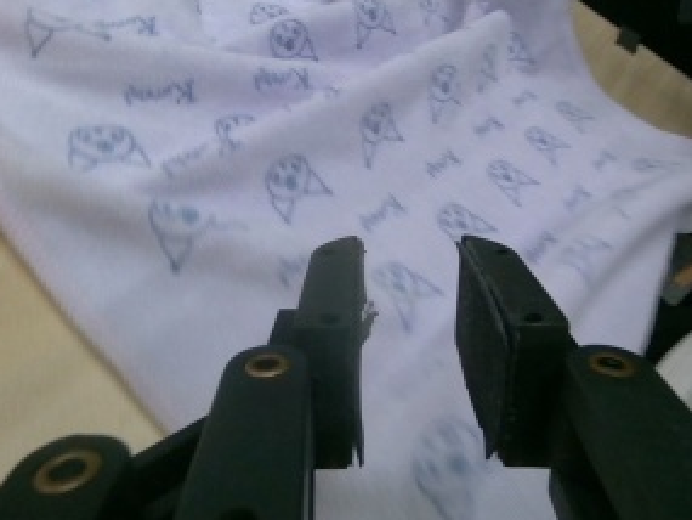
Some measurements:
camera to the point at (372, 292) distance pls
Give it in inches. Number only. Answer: 7.7
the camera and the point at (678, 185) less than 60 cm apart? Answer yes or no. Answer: Yes.
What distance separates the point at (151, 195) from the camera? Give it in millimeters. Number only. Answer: 183
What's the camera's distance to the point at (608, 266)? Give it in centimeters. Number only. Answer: 23.5
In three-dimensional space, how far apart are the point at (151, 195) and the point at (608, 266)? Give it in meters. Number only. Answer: 0.195
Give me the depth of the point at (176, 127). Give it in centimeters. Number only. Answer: 21.1
